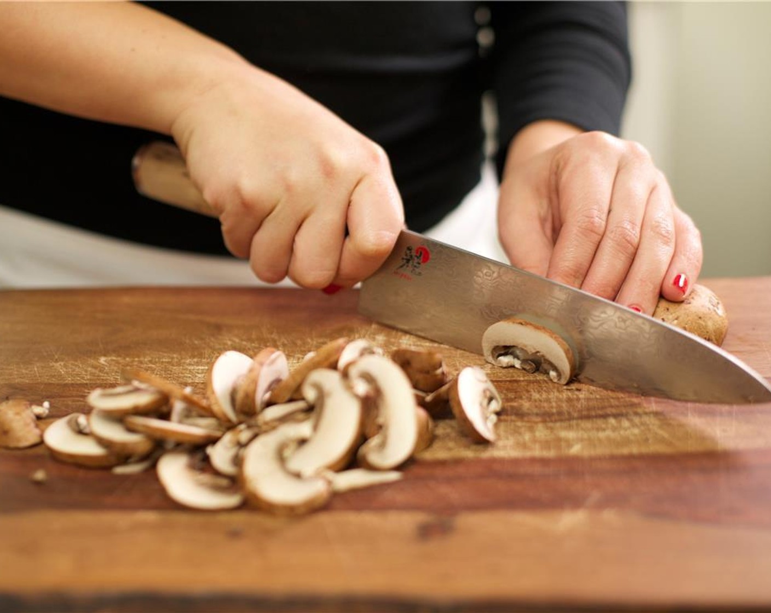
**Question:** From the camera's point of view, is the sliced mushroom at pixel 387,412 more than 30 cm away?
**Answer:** yes

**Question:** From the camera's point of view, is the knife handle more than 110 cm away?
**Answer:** no

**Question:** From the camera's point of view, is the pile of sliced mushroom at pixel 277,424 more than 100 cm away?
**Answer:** no

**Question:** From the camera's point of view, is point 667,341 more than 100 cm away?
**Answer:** no

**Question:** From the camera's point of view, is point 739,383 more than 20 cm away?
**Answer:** yes

